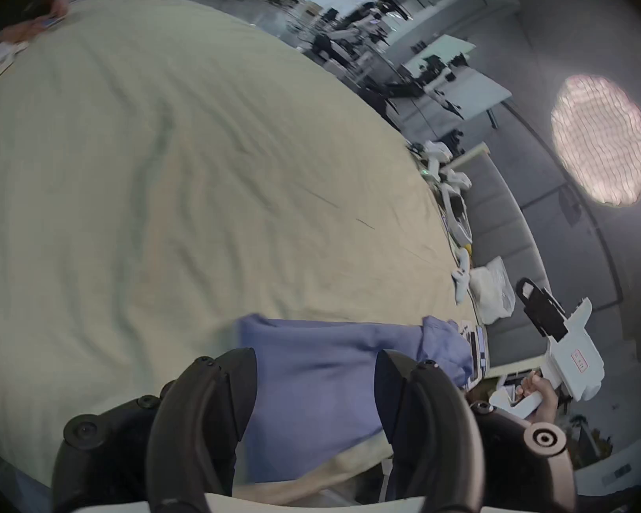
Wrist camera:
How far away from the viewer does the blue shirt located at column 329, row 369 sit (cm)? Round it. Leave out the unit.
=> 20
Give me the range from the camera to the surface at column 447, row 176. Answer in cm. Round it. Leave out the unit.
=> 105
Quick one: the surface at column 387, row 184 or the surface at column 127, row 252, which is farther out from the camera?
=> surface at column 387, row 184
